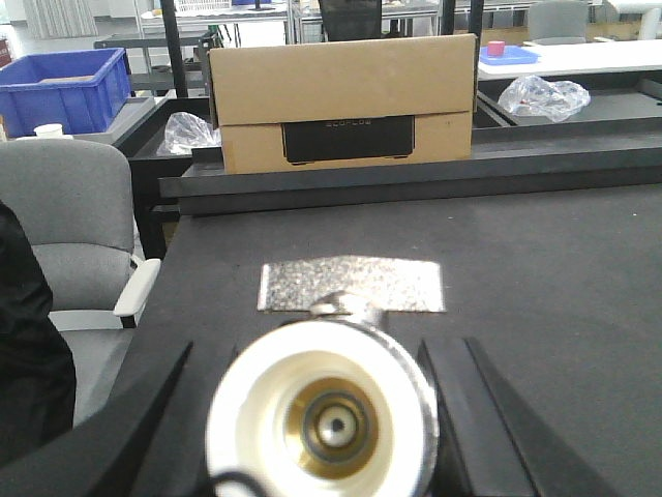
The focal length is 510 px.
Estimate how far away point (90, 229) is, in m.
1.141
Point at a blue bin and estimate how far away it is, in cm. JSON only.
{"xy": [86, 106], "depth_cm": 139.9}
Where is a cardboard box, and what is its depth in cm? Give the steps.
Location: (375, 103)
Edges: (217, 111), (472, 97)
Apparent size = sqrt((472 - 217)^2 + (111 - 97)^2) = 255 px
True size ≈ 45.1 cm
Distance from the camera = focal length * true size / apparent size = 510 * 45.1 / 255 = 90.2 cm
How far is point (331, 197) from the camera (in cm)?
95.0
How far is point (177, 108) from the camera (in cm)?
177.1
